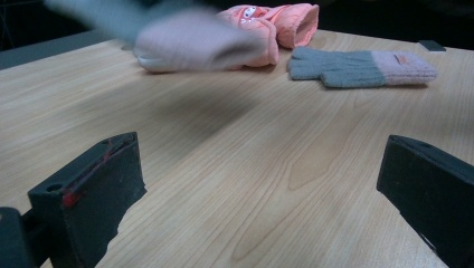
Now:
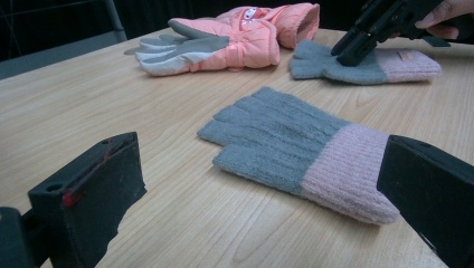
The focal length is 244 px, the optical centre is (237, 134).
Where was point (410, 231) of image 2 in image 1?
[407, 231]
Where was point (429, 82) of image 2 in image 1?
[426, 85]
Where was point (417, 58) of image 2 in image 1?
[414, 62]
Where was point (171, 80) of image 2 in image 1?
[169, 77]
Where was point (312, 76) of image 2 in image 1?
[310, 77]
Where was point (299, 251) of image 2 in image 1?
[297, 250]
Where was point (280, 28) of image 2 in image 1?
[279, 28]
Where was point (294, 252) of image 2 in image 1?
[292, 251]
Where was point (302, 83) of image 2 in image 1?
[300, 83]
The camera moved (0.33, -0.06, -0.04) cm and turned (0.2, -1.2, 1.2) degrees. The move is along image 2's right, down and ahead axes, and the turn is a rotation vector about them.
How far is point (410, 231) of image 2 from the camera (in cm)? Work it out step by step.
In image 1: (407, 231)
Lens distortion: small
Corrected for the turn = (407, 231) rotated by (-0.2, 1.2, -1.2) degrees = (417, 230)
Parallax in x = 417 − 410 = 7 px, too small to triangulate
Depth ≈ 13.3 cm
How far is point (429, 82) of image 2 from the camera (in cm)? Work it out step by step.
In image 1: (426, 85)
Lens distortion: small
Corrected for the turn = (426, 85) rotated by (-0.2, 1.2, -1.2) degrees = (433, 81)
Parallax in x = 433 − 429 = 4 px, too small to triangulate
Depth ≈ 26.4 cm
